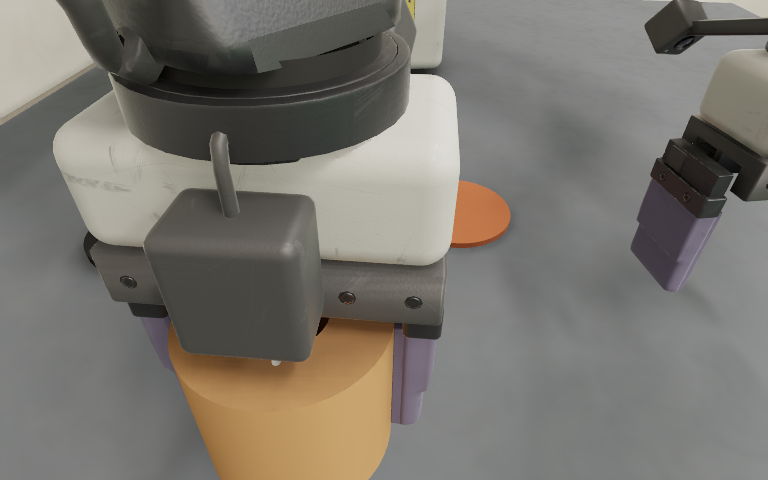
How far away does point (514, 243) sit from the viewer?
1.336ft

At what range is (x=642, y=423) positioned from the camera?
27.9 cm

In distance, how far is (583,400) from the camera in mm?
290

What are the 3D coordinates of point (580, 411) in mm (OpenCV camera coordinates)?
(115, 101, 284)

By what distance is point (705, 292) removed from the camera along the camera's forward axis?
0.36m

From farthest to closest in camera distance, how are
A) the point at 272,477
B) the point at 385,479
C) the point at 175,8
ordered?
the point at 385,479 → the point at 272,477 → the point at 175,8

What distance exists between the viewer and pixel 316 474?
0.15m

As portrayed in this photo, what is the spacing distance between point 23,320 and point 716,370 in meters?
0.46

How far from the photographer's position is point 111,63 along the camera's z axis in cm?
8.9

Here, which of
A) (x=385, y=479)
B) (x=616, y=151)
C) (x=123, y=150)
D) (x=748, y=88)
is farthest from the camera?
(x=616, y=151)

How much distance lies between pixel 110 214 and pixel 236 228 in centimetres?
4.2

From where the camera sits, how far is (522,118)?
602 mm

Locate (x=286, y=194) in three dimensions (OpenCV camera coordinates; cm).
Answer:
(-2.2, -1.0, 10.8)

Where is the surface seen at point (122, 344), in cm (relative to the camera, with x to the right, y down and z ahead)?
(-17.3, 6.9, 31.9)

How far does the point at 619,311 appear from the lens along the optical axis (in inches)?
13.68

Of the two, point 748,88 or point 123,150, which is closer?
point 123,150

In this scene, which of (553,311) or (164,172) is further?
(553,311)

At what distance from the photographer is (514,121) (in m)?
0.59

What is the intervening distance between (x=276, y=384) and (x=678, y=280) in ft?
0.74

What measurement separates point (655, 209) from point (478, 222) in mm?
174

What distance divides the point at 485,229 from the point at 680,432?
200mm

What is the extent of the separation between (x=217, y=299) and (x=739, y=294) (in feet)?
1.31

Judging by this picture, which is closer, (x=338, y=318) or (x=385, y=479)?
(x=338, y=318)
